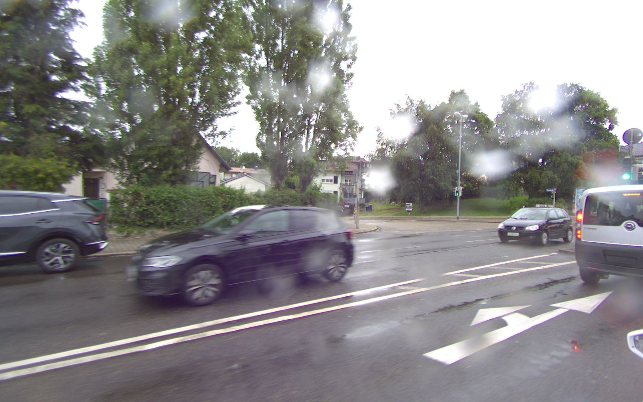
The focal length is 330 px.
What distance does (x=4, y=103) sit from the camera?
10.4m

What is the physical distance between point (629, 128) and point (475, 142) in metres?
38.2

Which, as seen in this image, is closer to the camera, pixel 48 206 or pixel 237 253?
pixel 237 253

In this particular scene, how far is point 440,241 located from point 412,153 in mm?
31623

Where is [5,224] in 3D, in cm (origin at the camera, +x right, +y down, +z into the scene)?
(-612, 39, 634)

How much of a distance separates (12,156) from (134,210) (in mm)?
3406

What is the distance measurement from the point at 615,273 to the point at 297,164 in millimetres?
13071

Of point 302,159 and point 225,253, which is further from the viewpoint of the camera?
point 302,159

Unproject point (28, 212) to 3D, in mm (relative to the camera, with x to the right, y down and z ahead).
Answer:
(-5904, 183, 6602)

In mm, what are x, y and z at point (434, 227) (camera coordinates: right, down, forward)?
(6271, 1331, 18729)

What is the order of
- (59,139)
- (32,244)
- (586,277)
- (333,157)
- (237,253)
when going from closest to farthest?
(237,253) < (586,277) < (32,244) < (59,139) < (333,157)

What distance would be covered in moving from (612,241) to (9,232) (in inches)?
437

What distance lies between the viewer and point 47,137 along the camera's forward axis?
1047 centimetres

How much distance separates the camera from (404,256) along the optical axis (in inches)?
351

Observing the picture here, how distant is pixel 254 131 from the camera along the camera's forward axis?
1662 cm

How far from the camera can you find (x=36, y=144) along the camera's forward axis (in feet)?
34.4

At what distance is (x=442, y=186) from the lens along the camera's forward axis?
4461 cm

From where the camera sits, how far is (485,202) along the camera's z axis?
53582 mm

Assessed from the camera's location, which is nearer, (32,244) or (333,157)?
(32,244)

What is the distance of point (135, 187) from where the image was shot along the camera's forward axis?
11104 millimetres

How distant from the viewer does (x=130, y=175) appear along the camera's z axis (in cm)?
1208

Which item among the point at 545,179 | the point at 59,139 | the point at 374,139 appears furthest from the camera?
the point at 374,139

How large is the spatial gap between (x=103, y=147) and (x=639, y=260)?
1669 cm
